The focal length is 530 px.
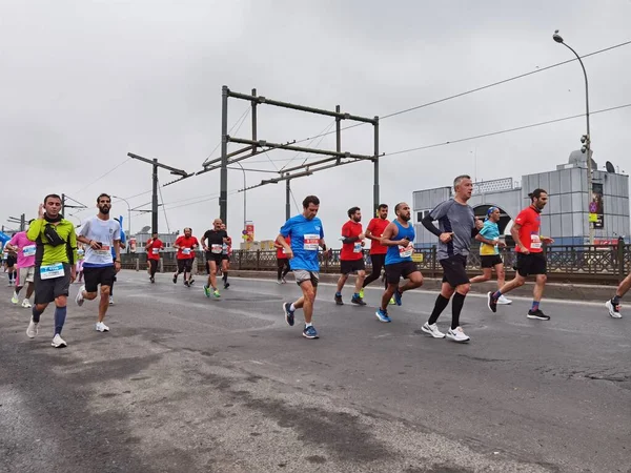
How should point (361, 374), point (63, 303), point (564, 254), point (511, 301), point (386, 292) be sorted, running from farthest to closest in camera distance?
1. point (564, 254)
2. point (511, 301)
3. point (386, 292)
4. point (63, 303)
5. point (361, 374)

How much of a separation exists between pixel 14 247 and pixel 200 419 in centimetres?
876

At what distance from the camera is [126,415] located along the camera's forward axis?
136 inches

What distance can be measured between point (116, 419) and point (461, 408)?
2232mm

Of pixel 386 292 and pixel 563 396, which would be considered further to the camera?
pixel 386 292

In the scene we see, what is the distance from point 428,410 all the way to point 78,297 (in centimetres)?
602

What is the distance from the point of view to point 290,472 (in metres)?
2.57

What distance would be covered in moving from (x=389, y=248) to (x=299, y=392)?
449 centimetres

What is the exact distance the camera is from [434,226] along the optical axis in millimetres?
6262

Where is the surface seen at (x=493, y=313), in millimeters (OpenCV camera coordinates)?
(2840, 1231, 8492)

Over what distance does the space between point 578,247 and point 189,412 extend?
11.8 meters

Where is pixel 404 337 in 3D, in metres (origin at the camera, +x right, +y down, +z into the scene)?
(1.05, 1.20, 6.29)

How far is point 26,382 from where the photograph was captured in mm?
4383

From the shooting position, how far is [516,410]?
3.47 m

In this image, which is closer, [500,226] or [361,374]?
[361,374]

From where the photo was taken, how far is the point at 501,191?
47531mm

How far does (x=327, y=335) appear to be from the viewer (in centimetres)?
653

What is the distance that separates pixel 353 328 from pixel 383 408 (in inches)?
141

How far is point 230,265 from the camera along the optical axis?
25531mm

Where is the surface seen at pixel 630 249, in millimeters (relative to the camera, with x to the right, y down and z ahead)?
(6925, 289, 11719)

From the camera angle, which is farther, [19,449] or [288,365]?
[288,365]

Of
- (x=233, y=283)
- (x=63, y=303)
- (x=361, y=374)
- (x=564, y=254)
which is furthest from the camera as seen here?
(x=233, y=283)

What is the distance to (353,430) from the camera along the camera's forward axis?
3.11 m
